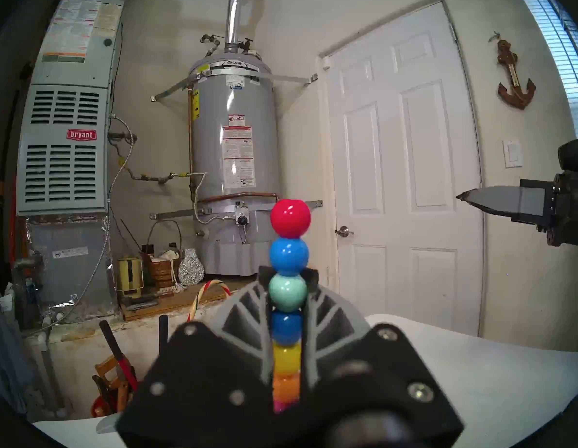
[request] Camera-to-spot at column 361, row 127 range?
[reply] 4.4 feet
[request] The spot at column 417, row 253 — depth?
[reply] 3.8 feet
[request] Does the spot at column 408, row 290 appear closer to the camera than the spot at column 214, row 58 in this picture? (yes/no)
[reply] Yes
